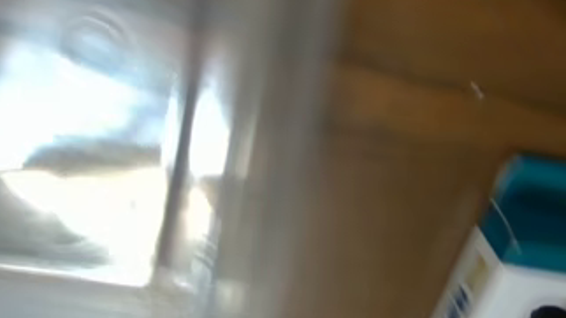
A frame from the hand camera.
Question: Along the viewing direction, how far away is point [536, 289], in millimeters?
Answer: 172 millimeters

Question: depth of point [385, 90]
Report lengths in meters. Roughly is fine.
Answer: 0.16 meters

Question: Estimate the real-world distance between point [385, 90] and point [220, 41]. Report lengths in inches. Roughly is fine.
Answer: 2 inches

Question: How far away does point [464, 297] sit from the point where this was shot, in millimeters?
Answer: 184 millimeters

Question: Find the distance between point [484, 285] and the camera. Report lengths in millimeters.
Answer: 175 millimeters

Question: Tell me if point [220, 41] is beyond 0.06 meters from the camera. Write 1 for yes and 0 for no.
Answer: 1

